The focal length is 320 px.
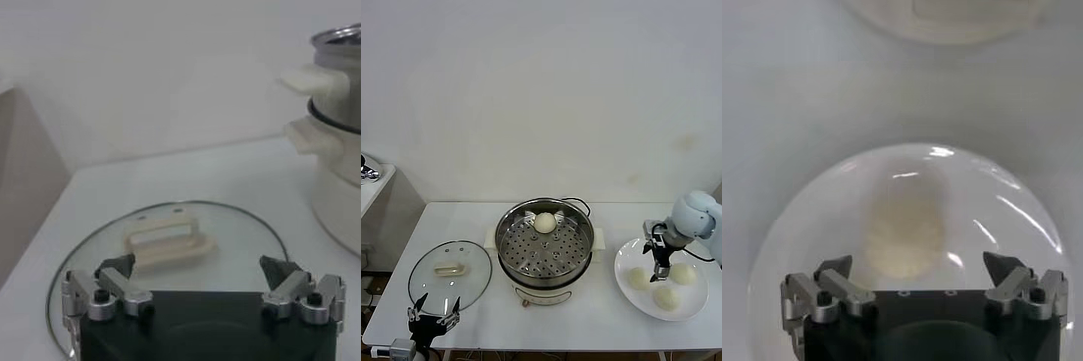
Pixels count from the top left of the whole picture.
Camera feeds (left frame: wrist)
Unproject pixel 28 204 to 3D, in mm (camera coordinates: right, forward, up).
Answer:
(-363, 778, -58)

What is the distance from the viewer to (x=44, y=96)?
66.7 cm

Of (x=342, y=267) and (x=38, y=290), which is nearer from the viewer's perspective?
(x=342, y=267)

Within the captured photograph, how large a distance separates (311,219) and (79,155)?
1.664ft

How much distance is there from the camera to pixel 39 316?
366 mm

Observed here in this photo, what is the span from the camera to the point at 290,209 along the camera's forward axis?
45.7cm

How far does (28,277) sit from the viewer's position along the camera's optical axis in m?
0.428

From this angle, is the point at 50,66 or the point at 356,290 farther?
the point at 50,66

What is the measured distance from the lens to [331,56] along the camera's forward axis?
0.299 metres

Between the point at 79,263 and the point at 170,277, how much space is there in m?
0.132

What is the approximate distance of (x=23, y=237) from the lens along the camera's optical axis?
82.0cm

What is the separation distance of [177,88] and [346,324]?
505 millimetres

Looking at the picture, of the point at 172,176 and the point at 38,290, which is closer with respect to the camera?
the point at 38,290

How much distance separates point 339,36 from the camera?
0.395 m

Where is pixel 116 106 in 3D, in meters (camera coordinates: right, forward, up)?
(-0.133, 0.671, 0.153)

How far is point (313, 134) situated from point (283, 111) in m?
0.342

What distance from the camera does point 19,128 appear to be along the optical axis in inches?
27.48

